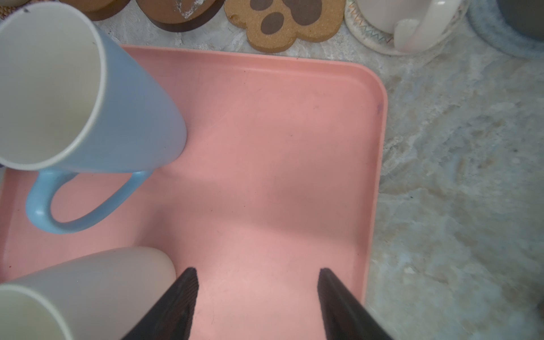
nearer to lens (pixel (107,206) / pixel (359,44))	Pixel (107,206).
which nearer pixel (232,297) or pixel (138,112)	Pixel (138,112).
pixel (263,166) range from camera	187 mm.
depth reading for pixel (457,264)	161 mm.
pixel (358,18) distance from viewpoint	184 mm.
